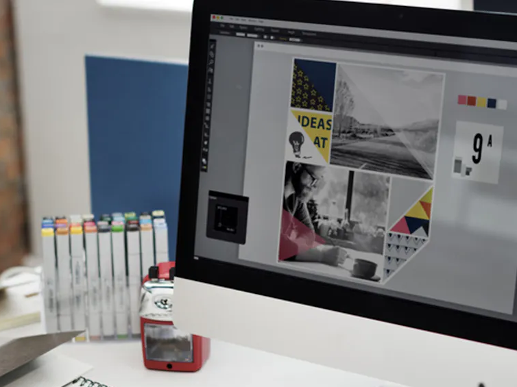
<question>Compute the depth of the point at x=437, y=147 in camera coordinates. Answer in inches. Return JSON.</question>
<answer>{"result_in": 59.0}</answer>
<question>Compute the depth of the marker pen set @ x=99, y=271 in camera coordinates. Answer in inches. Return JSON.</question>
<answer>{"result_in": 76.1}</answer>
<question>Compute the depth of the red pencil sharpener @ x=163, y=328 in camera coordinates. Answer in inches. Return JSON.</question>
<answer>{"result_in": 71.2}</answer>
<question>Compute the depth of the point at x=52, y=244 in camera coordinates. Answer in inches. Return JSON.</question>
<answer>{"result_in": 75.6}</answer>
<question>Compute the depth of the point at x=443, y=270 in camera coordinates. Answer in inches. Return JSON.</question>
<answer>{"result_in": 59.7}</answer>
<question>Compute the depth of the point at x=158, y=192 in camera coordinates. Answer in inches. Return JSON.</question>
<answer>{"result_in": 85.7}</answer>
